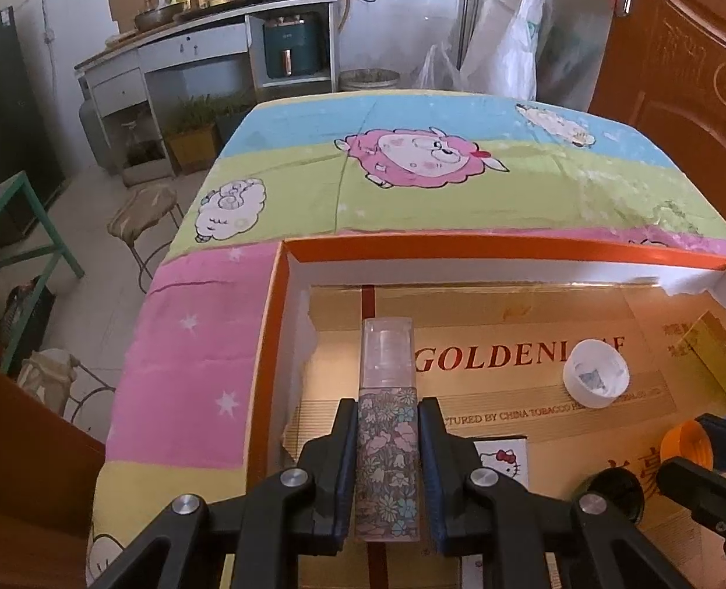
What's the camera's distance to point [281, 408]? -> Depth: 128 millimetres.
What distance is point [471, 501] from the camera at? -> Approximately 70 millimetres.
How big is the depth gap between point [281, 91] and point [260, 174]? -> I'd say 1083 millimetres.
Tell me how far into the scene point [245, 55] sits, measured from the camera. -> Point [245, 55] sits about 1315 millimetres away.
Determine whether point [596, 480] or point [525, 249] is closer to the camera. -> Point [596, 480] is nearer the lens.
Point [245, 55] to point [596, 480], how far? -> Around 1808 millimetres, point to point.
